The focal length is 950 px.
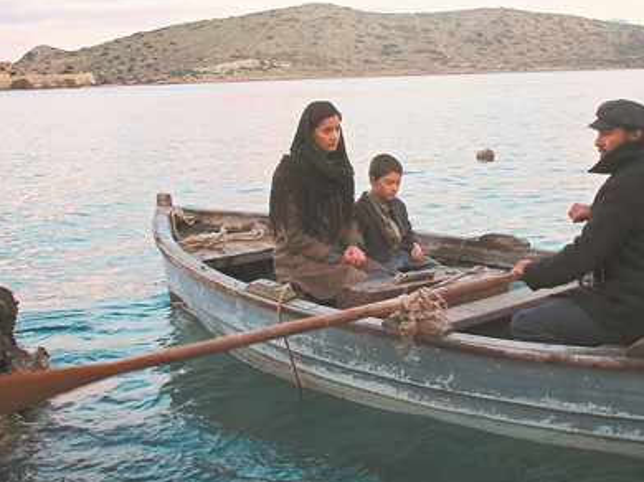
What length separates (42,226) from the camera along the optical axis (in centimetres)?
1977

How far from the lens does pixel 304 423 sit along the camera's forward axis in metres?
7.68

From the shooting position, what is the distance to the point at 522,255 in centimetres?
894

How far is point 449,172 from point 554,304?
21.4 meters

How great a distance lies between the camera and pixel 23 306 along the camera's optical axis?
12.7 metres

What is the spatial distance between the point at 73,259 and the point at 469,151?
793 inches

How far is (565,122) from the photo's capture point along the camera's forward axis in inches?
1760

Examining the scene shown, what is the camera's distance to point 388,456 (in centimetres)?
693

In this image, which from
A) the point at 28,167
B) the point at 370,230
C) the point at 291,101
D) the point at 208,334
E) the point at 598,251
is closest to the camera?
the point at 598,251

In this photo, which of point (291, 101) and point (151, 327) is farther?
point (291, 101)

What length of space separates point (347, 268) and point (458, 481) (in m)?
2.21

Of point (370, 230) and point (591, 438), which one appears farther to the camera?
point (370, 230)

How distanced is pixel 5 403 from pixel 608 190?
3.58 metres

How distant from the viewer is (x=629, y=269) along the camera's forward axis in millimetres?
5934

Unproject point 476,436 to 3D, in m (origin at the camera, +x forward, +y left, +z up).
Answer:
(6.80, -1.10, -1.39)

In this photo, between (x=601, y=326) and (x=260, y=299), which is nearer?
(x=601, y=326)

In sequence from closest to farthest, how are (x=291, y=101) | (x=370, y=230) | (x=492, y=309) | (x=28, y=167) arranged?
(x=492, y=309) → (x=370, y=230) → (x=28, y=167) → (x=291, y=101)

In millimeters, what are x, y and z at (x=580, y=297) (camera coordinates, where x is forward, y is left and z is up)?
(6320, -1729, -383)

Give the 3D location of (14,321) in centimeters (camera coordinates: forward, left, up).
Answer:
(845, 265, -69)

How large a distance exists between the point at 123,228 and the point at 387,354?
1322 cm

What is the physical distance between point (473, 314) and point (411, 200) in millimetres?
15474

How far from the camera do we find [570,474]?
247 inches

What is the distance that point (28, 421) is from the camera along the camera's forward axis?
802 centimetres
